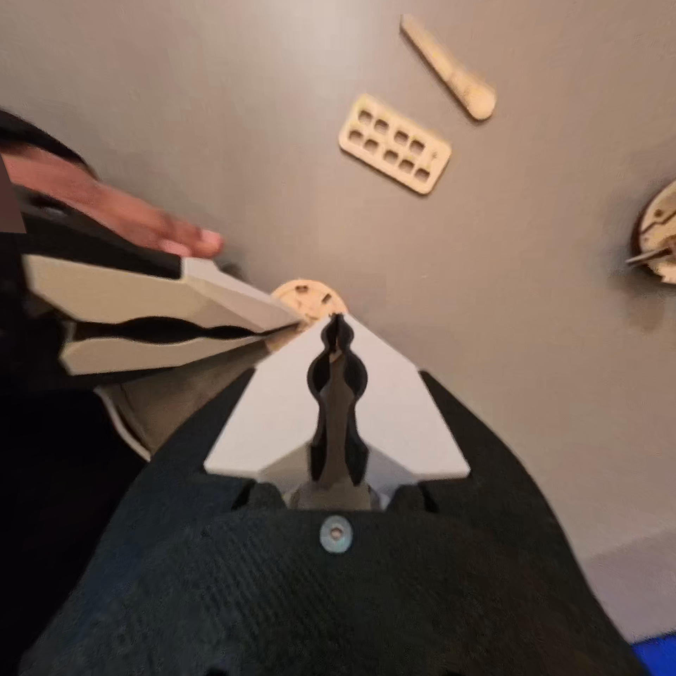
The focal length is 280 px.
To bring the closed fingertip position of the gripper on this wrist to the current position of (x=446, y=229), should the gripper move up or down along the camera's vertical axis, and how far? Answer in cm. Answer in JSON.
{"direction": "up", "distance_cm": 4.3}

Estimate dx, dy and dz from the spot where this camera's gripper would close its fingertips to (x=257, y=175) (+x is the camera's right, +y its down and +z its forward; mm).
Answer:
(-44, -75, 3)

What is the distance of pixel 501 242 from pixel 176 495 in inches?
6.71

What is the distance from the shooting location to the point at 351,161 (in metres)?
0.150

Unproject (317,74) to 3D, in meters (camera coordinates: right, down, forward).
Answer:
(-0.011, -0.134, 0.144)

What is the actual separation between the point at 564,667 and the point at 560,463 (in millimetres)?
162

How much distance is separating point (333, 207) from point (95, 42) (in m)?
0.155

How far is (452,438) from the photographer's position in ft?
0.234

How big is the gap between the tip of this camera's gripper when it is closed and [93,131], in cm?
17.3

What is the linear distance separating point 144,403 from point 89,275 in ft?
0.402

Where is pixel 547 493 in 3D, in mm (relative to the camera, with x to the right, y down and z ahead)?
(123, 91, 166)

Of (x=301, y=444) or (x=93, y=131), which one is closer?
(x=301, y=444)

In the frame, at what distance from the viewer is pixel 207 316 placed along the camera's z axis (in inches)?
4.81

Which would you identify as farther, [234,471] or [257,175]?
[257,175]

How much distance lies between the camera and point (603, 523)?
0.165 m

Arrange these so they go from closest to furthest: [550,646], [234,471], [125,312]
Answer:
1. [550,646]
2. [234,471]
3. [125,312]

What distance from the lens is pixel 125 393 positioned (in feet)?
0.615

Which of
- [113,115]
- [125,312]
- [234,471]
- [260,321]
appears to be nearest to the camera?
[234,471]

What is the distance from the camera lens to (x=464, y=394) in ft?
0.535

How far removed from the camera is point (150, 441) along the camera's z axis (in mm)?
192

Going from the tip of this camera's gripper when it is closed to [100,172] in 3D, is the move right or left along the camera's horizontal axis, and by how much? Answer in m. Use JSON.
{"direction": "left", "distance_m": 0.138}

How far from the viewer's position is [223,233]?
0.163 meters

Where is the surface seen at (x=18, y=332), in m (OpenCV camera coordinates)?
(-0.115, -0.002, 0.102)

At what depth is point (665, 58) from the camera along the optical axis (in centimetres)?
12.8

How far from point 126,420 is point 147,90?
198mm

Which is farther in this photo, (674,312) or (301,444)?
(674,312)

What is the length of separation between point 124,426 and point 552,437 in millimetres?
265
